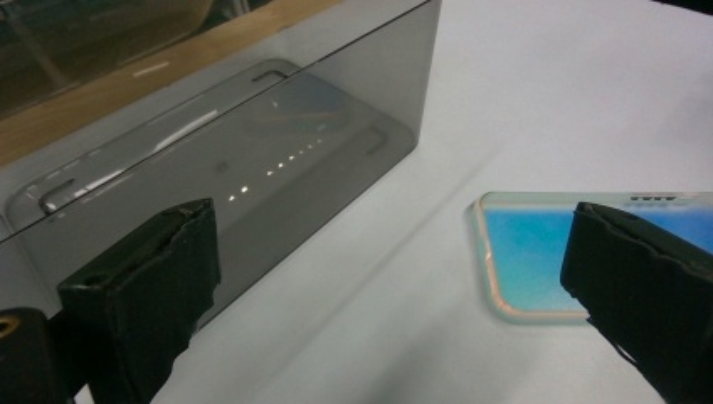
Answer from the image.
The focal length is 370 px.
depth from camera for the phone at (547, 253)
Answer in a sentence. It's 195 millimetres away.
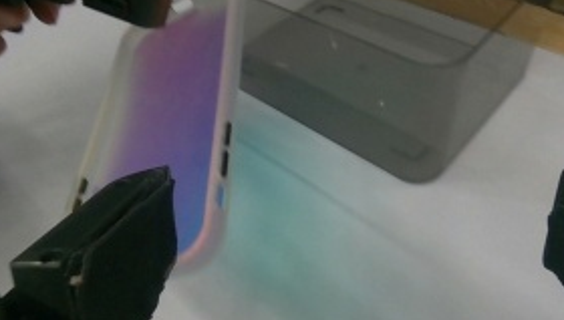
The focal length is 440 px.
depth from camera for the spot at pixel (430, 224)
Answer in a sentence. It's 267 millimetres away.
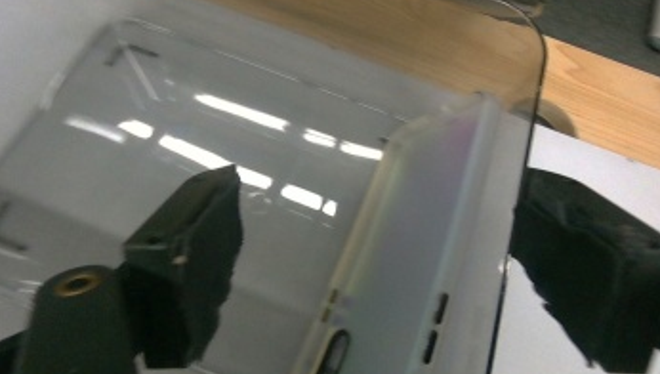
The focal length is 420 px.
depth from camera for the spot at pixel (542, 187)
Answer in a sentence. It's 87 millimetres away.
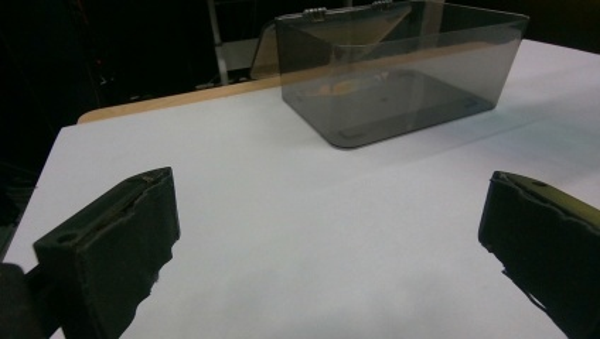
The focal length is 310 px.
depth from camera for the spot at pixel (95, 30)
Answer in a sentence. It's 1469 millimetres away.
